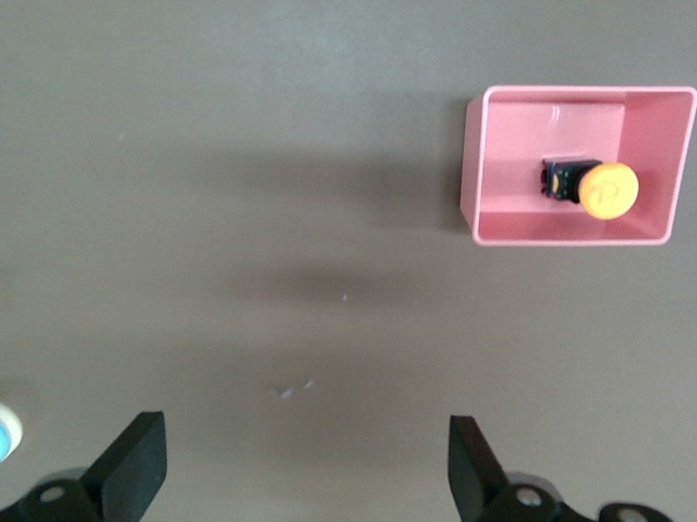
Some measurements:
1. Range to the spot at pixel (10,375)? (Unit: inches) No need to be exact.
18 inches
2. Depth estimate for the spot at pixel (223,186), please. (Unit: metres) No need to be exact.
0.40 metres
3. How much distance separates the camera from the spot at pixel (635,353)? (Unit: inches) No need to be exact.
18 inches
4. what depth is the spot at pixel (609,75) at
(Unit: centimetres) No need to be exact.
38 centimetres
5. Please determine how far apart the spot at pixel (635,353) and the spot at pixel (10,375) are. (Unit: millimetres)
587 millimetres
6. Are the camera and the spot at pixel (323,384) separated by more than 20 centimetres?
Yes
